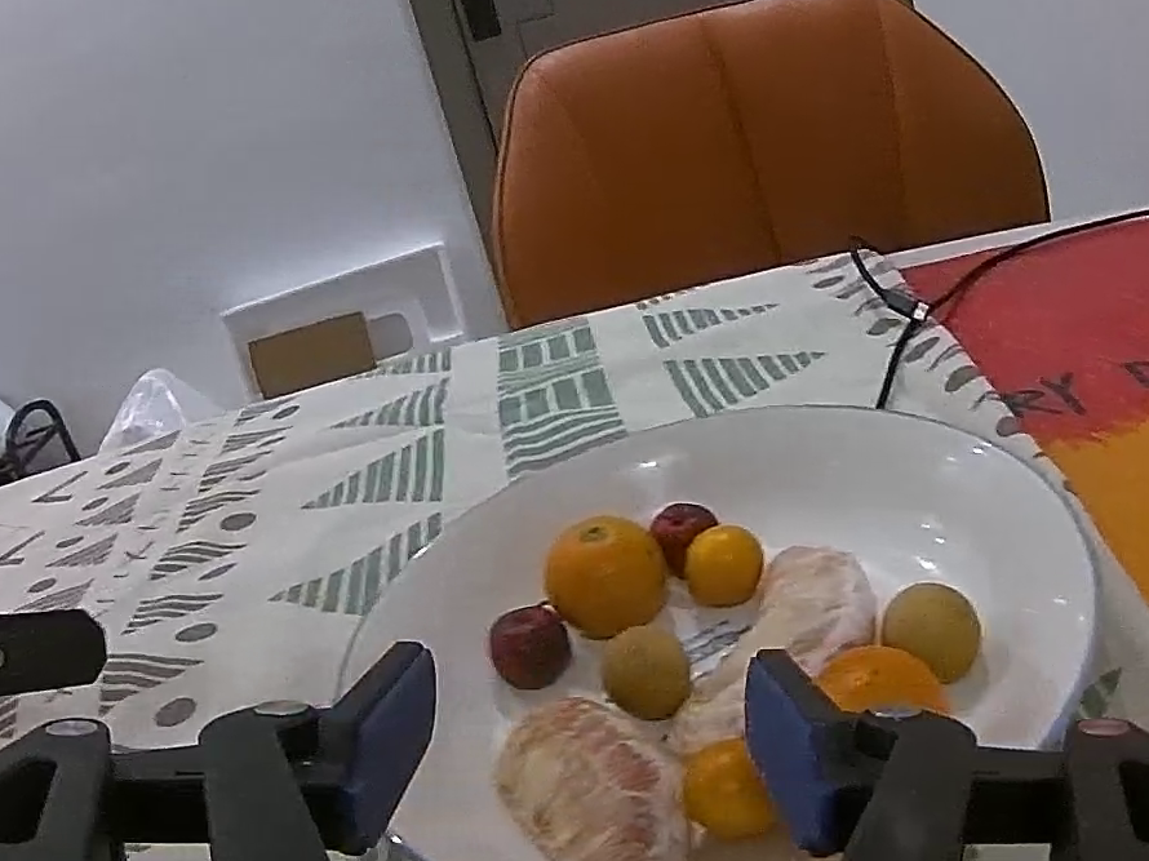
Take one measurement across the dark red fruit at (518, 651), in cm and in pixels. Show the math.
Physical size ≈ 2.5 cm
Endpoints: (491, 659), (569, 637)
Apparent size = √((569 - 491)² + (659 - 637)²) = 81 px
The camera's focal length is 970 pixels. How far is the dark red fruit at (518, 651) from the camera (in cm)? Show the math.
Distance = focal length × physical size / apparent size = 970 × 2.5 / 81 = 29.9 cm
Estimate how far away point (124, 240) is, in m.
1.73
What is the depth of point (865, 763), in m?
0.09
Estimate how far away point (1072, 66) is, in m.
1.11
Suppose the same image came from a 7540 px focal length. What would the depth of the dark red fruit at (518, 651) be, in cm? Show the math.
Distance = focal length × physical size / apparent size = 7540 × 2.5 / 81 = 232.7 cm
